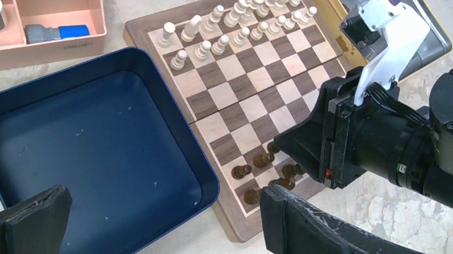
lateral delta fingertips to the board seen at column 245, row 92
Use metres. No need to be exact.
Right: 0.08 m.
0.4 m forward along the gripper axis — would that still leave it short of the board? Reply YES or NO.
NO.
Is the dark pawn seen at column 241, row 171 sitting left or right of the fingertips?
Right.
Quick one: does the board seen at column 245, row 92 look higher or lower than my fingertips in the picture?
Higher.
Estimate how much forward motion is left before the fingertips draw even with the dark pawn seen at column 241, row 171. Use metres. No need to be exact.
0.14 m.
